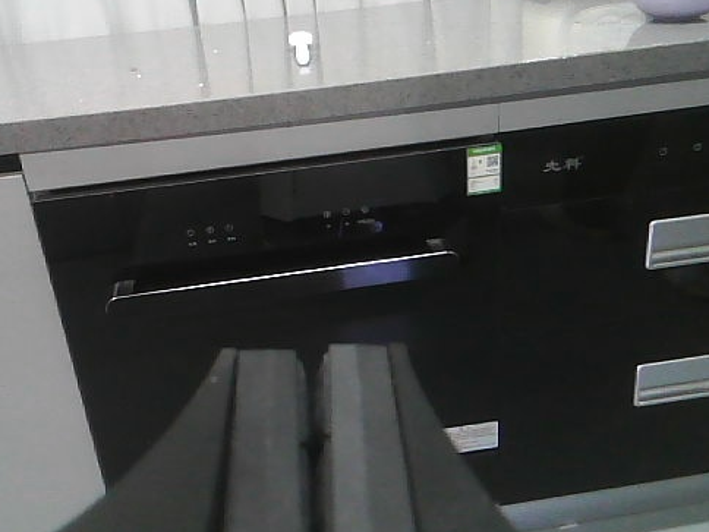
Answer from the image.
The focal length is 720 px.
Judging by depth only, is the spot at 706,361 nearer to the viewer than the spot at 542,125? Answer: no
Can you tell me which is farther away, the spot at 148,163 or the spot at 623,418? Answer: the spot at 623,418
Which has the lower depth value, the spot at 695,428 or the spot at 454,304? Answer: the spot at 454,304
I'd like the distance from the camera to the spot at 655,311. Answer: 1094 mm
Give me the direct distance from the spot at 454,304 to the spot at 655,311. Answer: 306 mm
